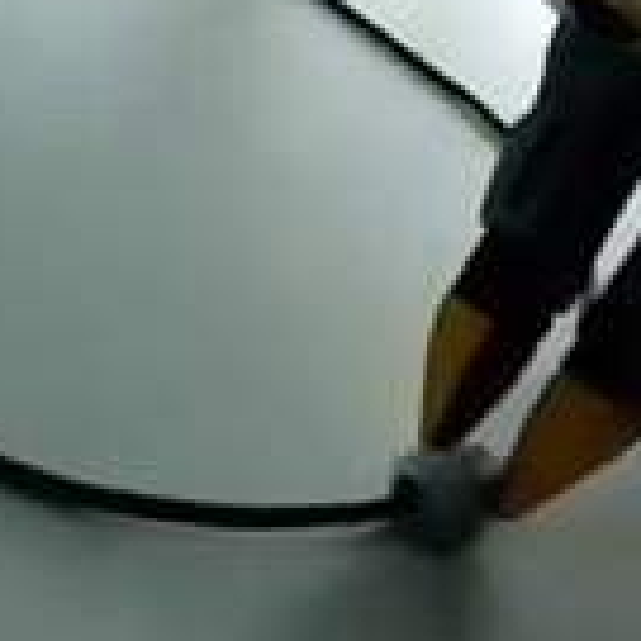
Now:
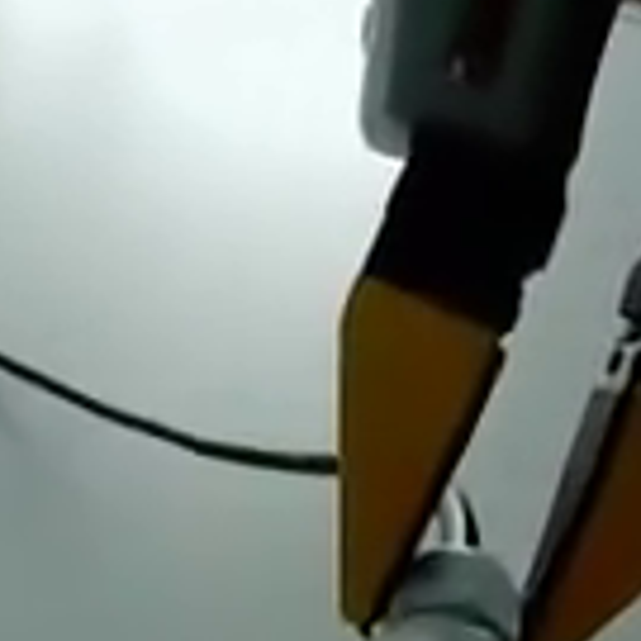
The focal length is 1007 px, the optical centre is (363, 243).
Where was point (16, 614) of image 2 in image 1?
[410, 258]
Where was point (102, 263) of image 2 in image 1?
[497, 60]
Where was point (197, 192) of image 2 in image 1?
hidden
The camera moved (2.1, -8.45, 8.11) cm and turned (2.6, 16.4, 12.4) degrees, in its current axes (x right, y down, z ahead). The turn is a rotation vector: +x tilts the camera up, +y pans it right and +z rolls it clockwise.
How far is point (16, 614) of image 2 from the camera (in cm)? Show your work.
Same point in image 1: (410, 258)
Lens distortion: too large to triangulate
Depth ≈ 28.2 cm
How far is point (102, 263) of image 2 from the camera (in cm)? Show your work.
Same point in image 1: (497, 60)
Lens distortion: too large to triangulate
Depth ≈ 47.8 cm
